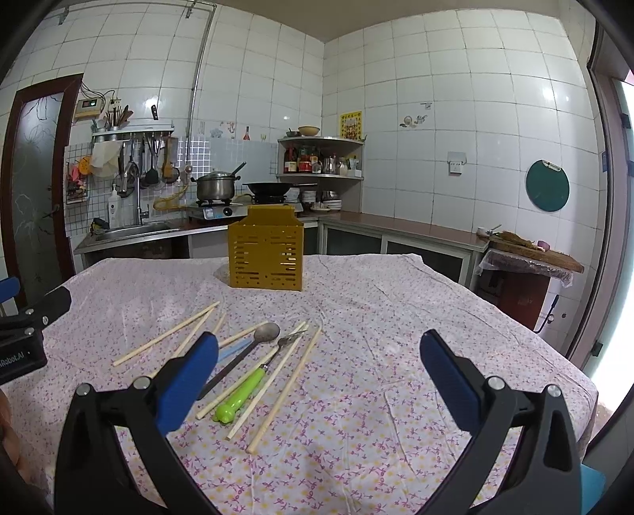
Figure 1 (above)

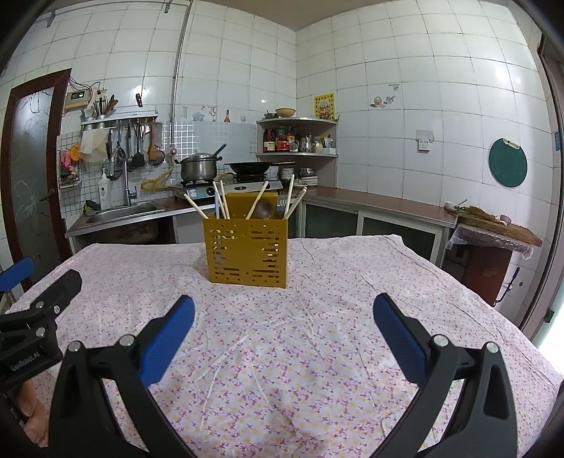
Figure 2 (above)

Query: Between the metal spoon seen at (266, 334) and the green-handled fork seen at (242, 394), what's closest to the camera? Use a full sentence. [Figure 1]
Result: From the camera's viewpoint, the closer of the metal spoon seen at (266, 334) and the green-handled fork seen at (242, 394) is the green-handled fork.
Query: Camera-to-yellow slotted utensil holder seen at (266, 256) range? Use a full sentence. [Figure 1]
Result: The yellow slotted utensil holder seen at (266, 256) has a depth from the camera of 46.8 centimeters.
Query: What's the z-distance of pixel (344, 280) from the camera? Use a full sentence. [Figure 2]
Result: Pixel (344, 280) has a depth from the camera of 40.7 centimeters.
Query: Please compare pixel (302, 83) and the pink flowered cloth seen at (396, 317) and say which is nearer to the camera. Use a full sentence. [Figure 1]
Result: When pixel (302, 83) and the pink flowered cloth seen at (396, 317) are compared by distance to the camera, the closer is the pink flowered cloth seen at (396, 317).
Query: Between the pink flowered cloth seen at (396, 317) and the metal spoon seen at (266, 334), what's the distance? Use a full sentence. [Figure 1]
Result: The distance from the pink flowered cloth seen at (396, 317) to the metal spoon seen at (266, 334) is 20.8 centimeters.
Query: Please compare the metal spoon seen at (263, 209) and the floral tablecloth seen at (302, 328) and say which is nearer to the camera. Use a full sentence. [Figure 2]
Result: Between the metal spoon seen at (263, 209) and the floral tablecloth seen at (302, 328), the one more in the foreground is the floral tablecloth.
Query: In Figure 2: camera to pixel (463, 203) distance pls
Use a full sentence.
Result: The range from the camera to pixel (463, 203) is 112.9 centimeters.
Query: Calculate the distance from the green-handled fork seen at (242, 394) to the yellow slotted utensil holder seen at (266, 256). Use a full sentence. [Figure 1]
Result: The straight-line distance between the green-handled fork seen at (242, 394) and the yellow slotted utensil holder seen at (266, 256) is 29.7 centimeters.
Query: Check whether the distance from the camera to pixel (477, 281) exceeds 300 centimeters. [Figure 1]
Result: nope
